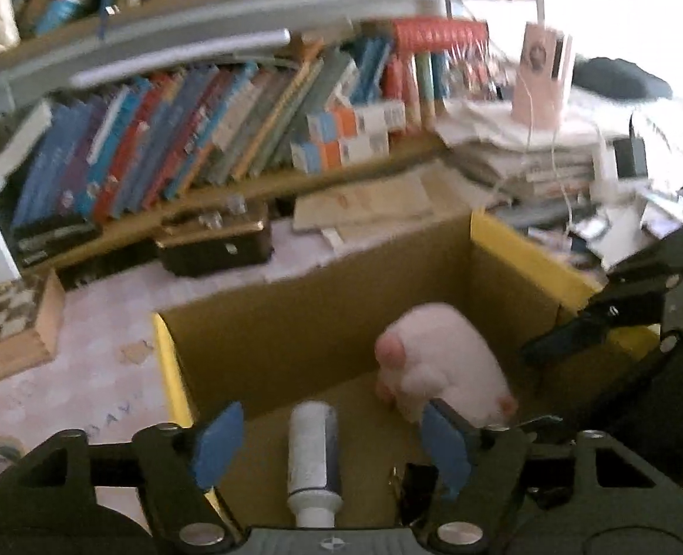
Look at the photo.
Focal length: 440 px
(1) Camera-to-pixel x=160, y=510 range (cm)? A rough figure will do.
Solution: 6 cm
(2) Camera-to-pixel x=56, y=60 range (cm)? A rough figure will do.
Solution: 46 cm
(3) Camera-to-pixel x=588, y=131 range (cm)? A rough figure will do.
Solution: 55 cm
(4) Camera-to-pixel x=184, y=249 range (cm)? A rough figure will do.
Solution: 47 cm
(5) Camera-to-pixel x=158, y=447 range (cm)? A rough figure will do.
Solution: 8 cm
